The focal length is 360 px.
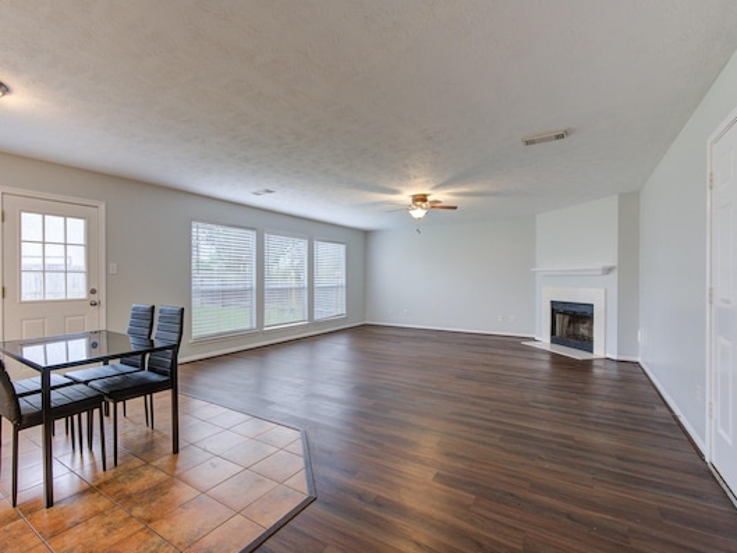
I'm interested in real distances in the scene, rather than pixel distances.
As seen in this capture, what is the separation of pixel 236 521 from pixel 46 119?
3201mm

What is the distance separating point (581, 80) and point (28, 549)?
3856 millimetres

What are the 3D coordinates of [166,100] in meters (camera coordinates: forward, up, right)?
(2.47, 1.22, -1.41)

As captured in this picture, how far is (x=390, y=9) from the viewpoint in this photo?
1645 mm

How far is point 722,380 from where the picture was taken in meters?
2.30

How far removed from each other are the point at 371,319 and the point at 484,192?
5.20 meters

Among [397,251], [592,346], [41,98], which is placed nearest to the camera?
[41,98]

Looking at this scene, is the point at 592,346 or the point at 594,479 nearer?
the point at 594,479

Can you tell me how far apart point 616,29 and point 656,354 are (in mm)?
3689

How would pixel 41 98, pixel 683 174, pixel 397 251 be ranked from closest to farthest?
pixel 41 98 < pixel 683 174 < pixel 397 251

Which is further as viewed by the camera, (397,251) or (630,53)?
(397,251)

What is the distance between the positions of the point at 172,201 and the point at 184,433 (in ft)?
11.1

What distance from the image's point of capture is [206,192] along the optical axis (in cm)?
516

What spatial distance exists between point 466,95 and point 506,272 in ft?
19.0

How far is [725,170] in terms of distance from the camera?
2260 millimetres

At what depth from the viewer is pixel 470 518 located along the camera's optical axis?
6.32 feet

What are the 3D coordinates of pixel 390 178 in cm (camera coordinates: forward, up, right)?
(443, 118, 26)

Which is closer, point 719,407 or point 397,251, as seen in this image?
point 719,407

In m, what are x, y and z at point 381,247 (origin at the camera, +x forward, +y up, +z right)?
(9.35, 0.75, 0.30)

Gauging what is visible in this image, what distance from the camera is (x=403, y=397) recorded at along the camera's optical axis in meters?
3.82

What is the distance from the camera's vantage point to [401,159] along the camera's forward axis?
12.2 ft

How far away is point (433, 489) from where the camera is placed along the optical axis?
2.18 metres

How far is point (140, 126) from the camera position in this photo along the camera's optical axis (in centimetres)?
286
